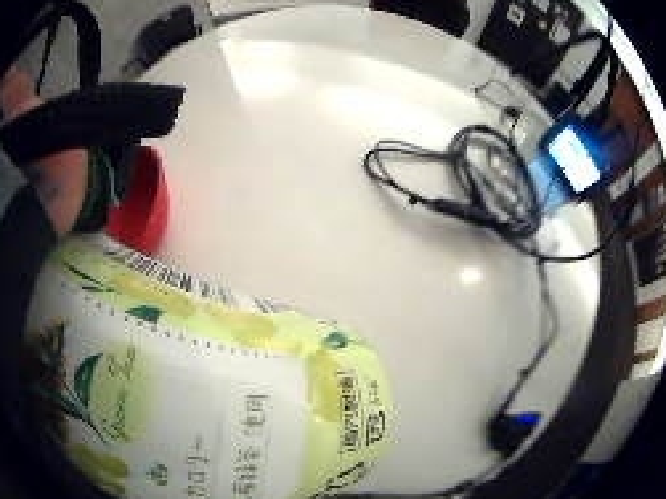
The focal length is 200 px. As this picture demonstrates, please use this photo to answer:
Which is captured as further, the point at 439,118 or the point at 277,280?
the point at 439,118

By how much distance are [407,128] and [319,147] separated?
11.5 centimetres

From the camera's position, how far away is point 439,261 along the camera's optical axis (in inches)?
7.00

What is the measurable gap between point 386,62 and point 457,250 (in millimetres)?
338

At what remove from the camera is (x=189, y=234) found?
159 mm

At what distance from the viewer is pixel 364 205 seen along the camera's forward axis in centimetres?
18.4

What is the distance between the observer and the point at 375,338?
0.521 feet

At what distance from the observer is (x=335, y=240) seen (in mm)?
174

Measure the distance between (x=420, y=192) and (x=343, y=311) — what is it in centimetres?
13.9

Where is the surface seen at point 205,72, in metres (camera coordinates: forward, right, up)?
(0.218, -0.211, 0.297)

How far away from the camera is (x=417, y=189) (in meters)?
0.19

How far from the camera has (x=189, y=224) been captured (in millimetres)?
161

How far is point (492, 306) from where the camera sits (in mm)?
171

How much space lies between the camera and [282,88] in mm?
214

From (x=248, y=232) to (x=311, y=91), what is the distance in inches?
8.09

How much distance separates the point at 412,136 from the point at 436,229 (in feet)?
0.39

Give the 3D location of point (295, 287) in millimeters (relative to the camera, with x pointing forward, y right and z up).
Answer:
(160, -30, -32)

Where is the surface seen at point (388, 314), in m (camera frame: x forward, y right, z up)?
(0.164, 0.048, -0.056)

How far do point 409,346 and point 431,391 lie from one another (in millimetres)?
54
